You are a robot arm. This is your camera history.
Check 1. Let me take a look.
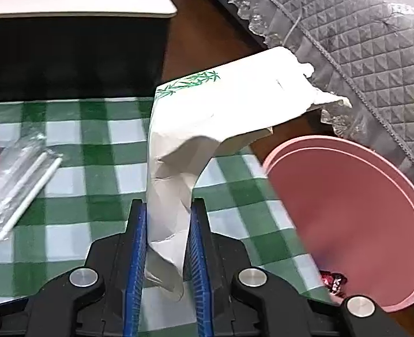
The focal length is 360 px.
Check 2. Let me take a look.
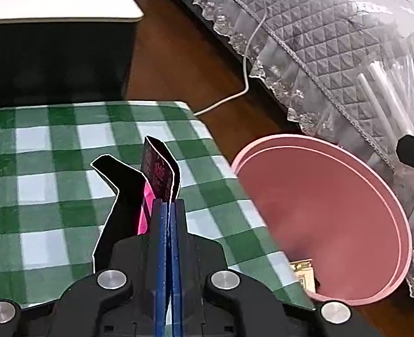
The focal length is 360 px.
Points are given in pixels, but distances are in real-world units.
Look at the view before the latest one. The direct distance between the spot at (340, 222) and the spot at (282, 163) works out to 7 in.
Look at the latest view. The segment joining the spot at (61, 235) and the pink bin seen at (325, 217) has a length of 16 in.
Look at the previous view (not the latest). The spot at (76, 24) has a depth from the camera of 11 in.
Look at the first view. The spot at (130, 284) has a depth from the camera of 3 in.
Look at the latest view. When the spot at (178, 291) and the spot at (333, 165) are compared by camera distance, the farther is the spot at (333, 165).
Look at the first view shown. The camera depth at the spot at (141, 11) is 12 in.
